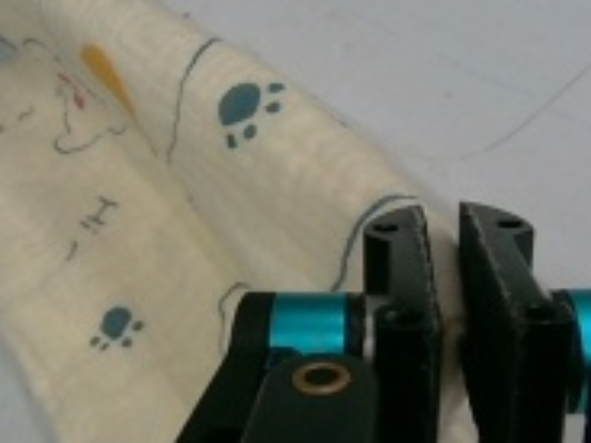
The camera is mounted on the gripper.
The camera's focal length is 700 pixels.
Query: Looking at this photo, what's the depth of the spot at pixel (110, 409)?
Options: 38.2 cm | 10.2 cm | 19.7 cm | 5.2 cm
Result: 19.7 cm
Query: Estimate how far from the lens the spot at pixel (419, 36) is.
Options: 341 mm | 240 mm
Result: 240 mm
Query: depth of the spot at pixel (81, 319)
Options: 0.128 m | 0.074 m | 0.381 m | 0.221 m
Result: 0.221 m
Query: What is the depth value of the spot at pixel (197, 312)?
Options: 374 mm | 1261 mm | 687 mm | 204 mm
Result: 204 mm
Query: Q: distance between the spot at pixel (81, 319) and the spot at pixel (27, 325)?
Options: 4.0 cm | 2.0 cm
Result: 2.0 cm
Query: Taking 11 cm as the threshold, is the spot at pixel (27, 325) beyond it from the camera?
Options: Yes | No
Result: Yes
